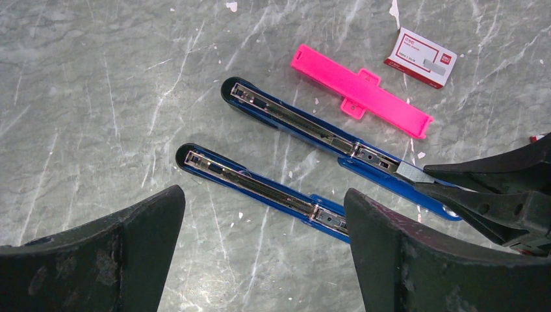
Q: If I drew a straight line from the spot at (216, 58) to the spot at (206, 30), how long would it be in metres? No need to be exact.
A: ~0.03 metres.
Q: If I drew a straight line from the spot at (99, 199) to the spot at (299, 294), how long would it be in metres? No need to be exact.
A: ~0.23 metres.
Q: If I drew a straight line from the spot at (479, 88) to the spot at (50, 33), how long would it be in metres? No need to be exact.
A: ~0.47 metres.
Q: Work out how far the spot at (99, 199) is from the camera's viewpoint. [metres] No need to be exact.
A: ~0.29 metres.
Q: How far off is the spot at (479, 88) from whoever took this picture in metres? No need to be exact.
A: ~0.31 metres.
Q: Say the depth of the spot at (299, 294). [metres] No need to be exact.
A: ~0.29 metres.
